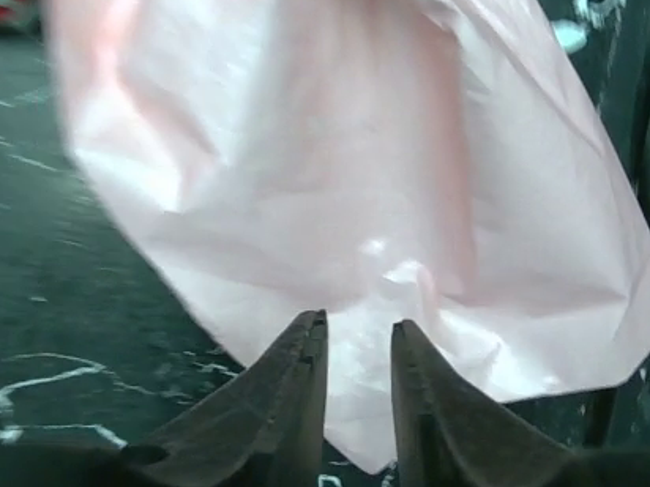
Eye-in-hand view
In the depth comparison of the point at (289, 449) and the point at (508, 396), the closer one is the point at (289, 449).
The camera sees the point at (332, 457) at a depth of 221 mm.
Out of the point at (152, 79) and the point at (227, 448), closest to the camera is the point at (227, 448).
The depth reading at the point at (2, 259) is 201 mm.
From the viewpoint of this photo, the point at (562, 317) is 184 mm away.
